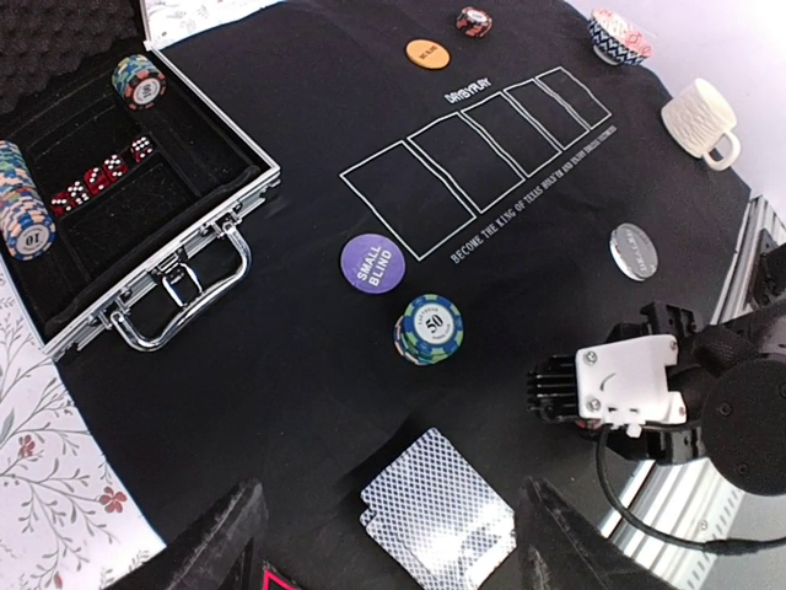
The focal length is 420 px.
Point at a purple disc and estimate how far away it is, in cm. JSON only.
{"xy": [372, 261], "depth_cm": 30.2}
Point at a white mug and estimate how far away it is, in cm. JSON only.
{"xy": [700, 117], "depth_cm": 44.9}
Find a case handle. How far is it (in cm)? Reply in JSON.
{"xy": [140, 343], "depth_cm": 23.3}
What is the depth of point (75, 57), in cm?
24.9
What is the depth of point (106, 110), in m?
0.284
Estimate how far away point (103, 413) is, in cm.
22.0
